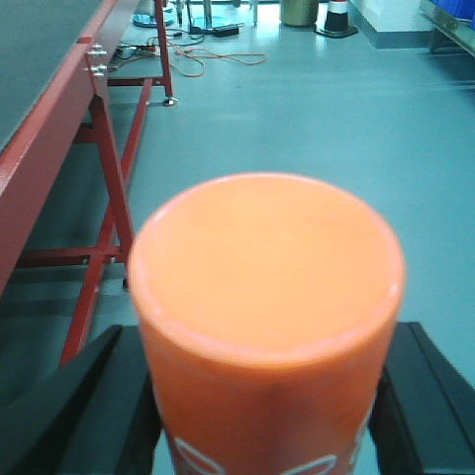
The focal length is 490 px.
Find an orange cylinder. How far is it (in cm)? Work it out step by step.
Pixel: (266, 276)
Edges: (141, 324), (394, 324)
Apparent size = 394 - 141 = 253 px
True size ≈ 4.2 cm
Distance from the camera = focal length × true size / apparent size = 490 × 4.2 / 253 = 8.1 cm
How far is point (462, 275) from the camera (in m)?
1.612
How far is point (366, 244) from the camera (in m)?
0.088
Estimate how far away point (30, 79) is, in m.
0.862
